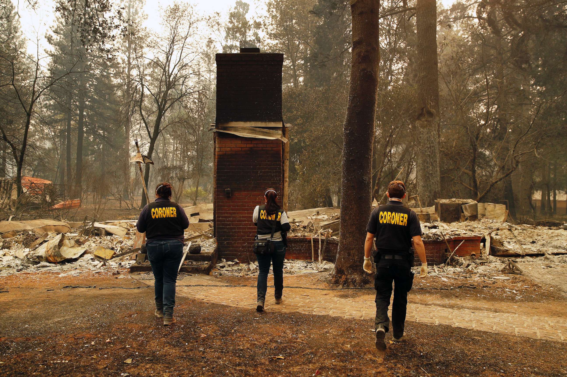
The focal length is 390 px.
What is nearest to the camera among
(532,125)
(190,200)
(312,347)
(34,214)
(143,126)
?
(312,347)

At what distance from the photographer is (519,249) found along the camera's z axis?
10.1m

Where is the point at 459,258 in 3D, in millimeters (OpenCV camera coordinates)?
(4266, 1688, 9391)

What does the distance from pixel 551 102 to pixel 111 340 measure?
22.9 m

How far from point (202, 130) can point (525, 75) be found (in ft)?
72.2

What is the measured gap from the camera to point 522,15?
1966 cm

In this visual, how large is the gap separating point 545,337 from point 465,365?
5.20 feet

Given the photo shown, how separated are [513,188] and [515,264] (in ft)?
69.9

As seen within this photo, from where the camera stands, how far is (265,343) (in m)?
4.27

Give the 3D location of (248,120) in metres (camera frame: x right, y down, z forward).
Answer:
(-0.87, -1.70, 9.76)

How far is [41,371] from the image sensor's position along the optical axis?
11.4ft

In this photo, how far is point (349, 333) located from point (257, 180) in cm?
547

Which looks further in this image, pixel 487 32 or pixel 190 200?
pixel 190 200

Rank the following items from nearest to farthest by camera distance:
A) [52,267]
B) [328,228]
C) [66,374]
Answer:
[66,374]
[52,267]
[328,228]

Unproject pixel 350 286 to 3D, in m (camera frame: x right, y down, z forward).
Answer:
(1.28, 1.86, 7.34)

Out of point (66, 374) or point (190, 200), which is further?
point (190, 200)

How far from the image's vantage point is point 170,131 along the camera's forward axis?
51.7 meters

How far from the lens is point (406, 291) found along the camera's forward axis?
431 centimetres

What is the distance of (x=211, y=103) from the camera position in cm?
4731

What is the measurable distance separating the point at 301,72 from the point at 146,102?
26.6m

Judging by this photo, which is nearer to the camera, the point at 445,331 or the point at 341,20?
the point at 445,331

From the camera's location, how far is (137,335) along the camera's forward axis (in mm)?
4461

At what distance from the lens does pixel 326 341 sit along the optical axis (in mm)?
4367
